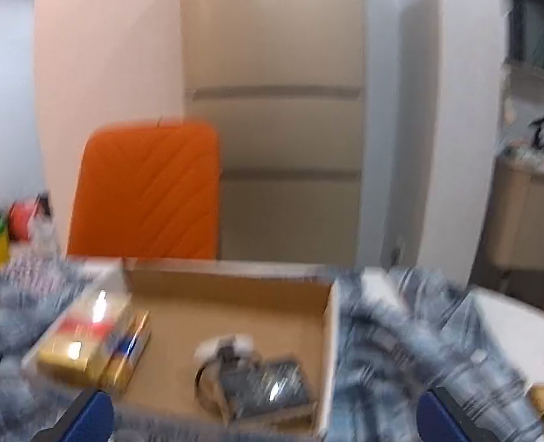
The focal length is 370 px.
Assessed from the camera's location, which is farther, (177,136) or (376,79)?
(376,79)

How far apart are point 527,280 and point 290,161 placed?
1.544m

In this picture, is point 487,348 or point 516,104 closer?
point 487,348

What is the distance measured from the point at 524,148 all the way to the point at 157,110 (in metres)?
1.444

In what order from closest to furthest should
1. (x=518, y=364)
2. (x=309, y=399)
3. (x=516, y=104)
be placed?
(x=309, y=399), (x=518, y=364), (x=516, y=104)

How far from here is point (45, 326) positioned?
31.7 centimetres

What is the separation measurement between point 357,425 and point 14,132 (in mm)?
3480

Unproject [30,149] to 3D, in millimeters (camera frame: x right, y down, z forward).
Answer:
(-2193, -759, 2794)

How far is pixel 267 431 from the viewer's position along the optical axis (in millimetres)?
188

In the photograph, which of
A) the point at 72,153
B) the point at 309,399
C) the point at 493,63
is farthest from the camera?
the point at 72,153

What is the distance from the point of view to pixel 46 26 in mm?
1332

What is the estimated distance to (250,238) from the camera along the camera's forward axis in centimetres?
112.4

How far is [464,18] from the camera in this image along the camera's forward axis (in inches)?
36.11

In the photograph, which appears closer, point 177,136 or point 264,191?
point 177,136

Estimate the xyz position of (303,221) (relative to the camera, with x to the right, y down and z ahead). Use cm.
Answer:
(9.4, -0.1, 110.0)

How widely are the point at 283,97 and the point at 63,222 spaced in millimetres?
1364

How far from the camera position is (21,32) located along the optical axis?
95.09 inches

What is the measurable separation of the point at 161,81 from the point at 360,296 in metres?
1.373

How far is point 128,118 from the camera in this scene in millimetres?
1498

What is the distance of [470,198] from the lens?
1.113 metres

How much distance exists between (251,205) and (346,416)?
0.876 meters

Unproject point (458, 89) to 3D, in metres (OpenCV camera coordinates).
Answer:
(0.583, -0.439, 0.999)

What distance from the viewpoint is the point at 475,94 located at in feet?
3.272
